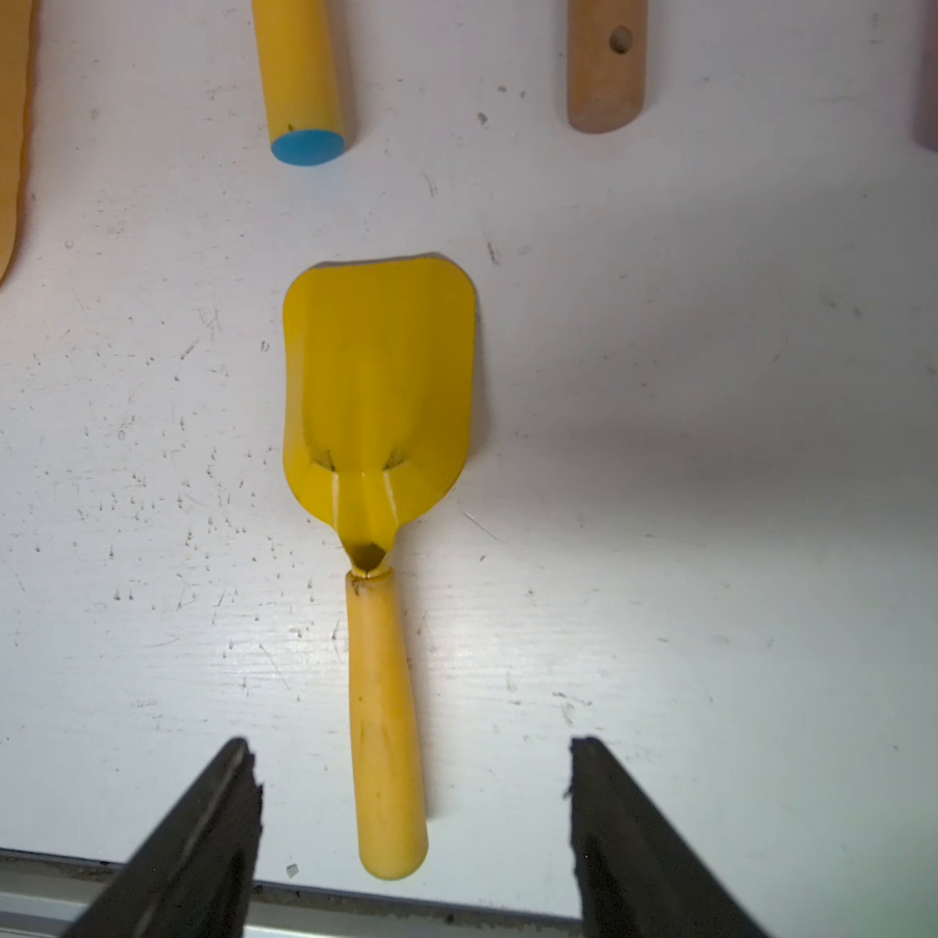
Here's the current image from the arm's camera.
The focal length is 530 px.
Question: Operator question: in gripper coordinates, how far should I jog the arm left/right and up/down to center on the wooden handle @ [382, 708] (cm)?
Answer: left: 0.9 cm, down: 5.6 cm

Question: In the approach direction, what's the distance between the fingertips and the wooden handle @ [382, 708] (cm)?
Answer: about 5.9 cm

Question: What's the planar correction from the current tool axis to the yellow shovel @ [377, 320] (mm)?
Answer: left: 11 mm, up: 50 mm

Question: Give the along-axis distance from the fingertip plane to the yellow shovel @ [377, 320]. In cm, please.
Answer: about 11.3 cm

